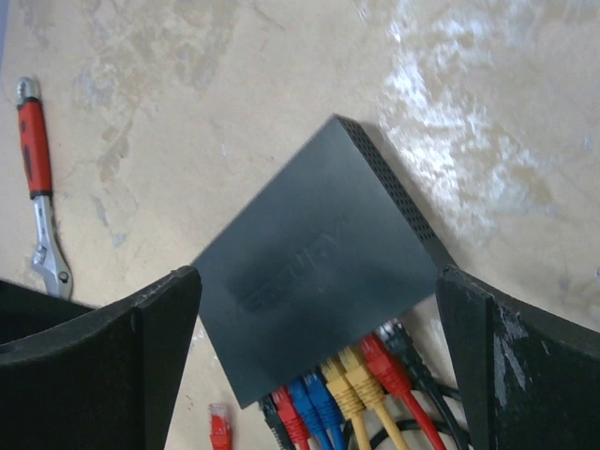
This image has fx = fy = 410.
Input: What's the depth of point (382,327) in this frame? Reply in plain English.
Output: I'd say 199 millimeters.
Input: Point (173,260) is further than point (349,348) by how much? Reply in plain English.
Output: Point (173,260) is farther by 118 millimeters.
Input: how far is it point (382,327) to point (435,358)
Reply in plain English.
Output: Somewhere around 33 millimeters.
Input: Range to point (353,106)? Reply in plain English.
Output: That's 225 millimeters.
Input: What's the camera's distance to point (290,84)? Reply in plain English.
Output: Around 251 millimeters.
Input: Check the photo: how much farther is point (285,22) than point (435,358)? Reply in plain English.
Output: About 49 millimeters.
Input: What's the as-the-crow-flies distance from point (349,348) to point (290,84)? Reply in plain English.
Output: 159 millimeters
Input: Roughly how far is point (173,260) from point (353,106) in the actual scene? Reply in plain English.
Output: Somewhere around 192 millimeters.
